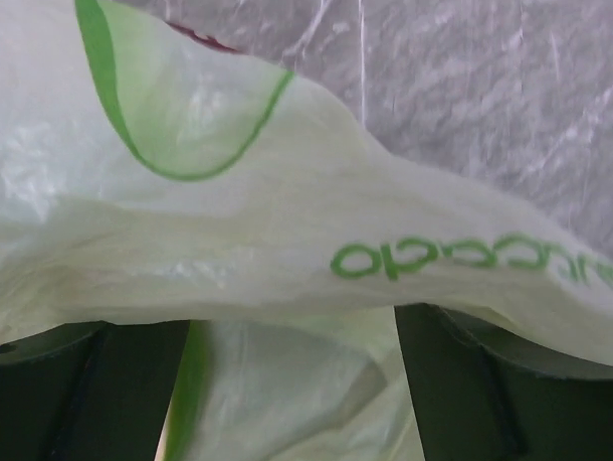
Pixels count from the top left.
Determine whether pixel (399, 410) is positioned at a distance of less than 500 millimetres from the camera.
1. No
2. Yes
2
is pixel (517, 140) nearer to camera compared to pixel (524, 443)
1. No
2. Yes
1
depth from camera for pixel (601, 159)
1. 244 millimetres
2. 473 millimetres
1
